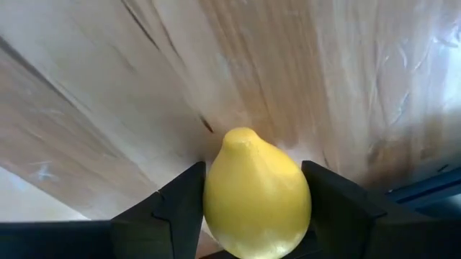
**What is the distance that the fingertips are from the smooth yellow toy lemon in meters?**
0.027

